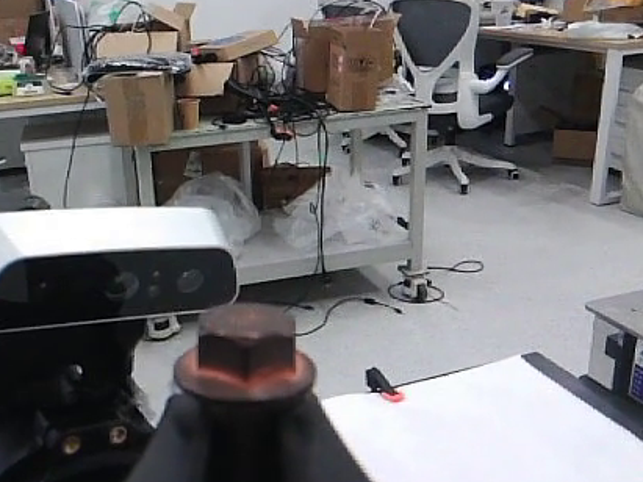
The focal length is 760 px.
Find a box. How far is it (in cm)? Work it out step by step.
Position in the image: (141, 96)
Edge pixels: (136, 72), (143, 144)
Apparent size = √((143 − 136)² + (144 − 72)²) = 72 px
Real size ≈ 20.3 cm
Distance from the camera = focal length × real size / apparent size = 760 × 20.3 / 72 = 214.3 cm
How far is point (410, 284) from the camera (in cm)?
265.6
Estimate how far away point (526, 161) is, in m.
4.042
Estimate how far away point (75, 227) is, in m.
0.183
